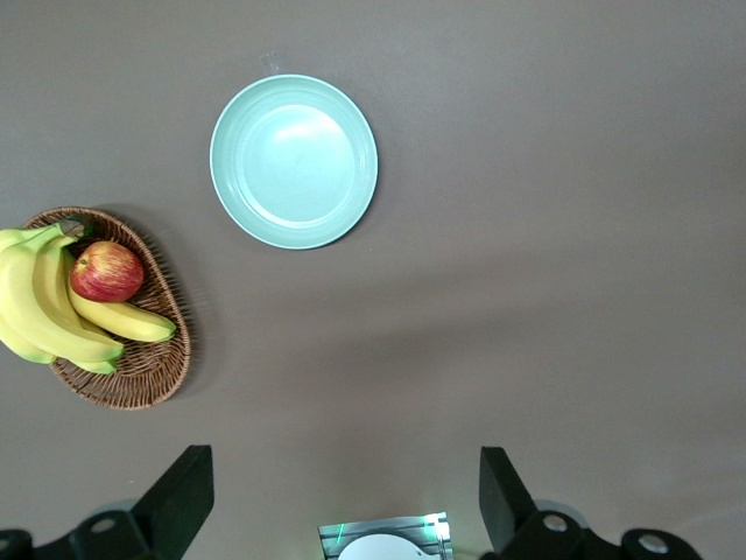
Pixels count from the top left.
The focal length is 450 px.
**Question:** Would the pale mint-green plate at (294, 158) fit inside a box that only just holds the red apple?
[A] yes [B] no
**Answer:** B

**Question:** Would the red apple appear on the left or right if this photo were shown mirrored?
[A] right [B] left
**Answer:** A

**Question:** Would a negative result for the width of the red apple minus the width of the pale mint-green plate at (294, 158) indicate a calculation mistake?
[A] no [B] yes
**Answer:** A

